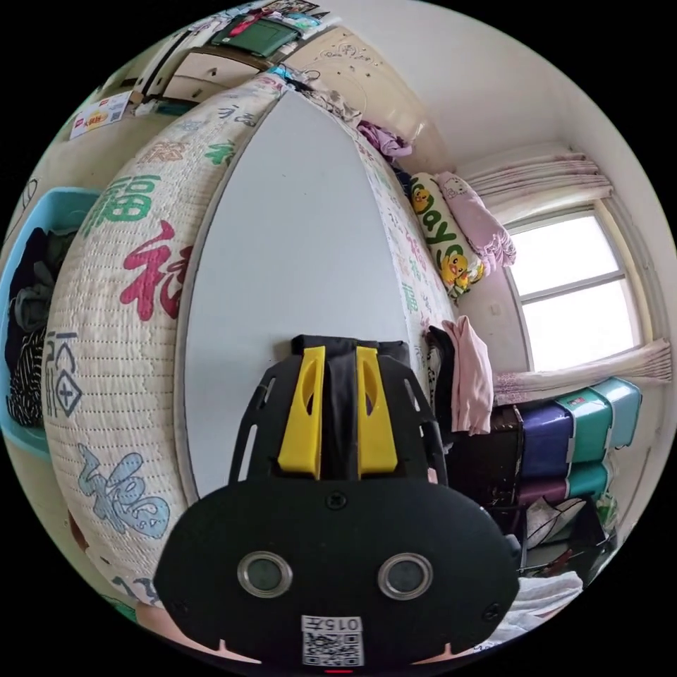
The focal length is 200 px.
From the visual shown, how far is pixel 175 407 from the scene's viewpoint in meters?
0.127

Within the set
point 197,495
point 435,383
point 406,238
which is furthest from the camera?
point 406,238

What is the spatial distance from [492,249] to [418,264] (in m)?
0.739

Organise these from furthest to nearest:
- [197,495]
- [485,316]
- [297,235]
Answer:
[485,316] → [297,235] → [197,495]

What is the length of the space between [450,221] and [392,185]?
0.473 m

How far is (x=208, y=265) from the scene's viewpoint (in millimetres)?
163

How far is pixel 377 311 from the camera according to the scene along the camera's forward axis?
1.290 feet

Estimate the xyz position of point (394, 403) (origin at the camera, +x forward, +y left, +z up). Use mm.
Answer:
(83, -24, -25)

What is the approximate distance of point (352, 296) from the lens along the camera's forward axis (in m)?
0.339

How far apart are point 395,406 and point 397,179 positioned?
1.866 meters

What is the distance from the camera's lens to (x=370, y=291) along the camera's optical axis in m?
0.391

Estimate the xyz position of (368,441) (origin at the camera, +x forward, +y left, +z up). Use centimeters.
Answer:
(6.8, -1.0, -3.5)

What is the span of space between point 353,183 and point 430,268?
0.730m

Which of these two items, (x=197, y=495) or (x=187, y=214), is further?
(x=187, y=214)

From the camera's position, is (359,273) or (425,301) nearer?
(359,273)

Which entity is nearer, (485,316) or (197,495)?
(197,495)

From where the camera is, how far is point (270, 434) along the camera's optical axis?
69 mm

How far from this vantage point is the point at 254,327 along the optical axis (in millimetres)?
193

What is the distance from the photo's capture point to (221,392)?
0.155 metres

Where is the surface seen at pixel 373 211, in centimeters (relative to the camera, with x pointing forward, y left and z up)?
(53.9, -10.4, 42.5)

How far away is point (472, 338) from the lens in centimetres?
60.7

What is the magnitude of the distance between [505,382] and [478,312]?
0.671 metres

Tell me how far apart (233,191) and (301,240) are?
124 millimetres
